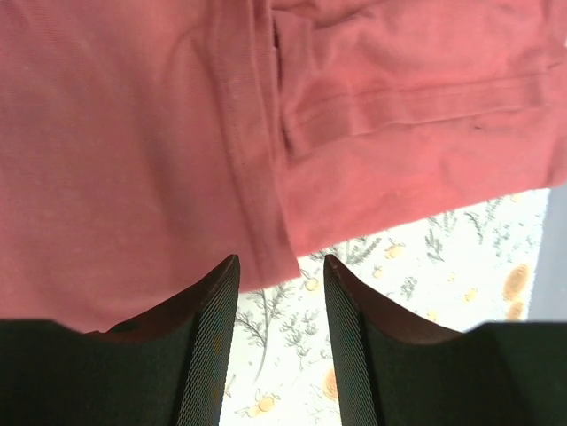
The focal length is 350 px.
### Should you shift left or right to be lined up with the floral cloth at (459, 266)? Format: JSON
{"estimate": "right"}

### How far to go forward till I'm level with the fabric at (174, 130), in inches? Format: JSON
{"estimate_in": 2.0}

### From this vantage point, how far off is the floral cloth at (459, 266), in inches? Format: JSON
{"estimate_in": 11.5}

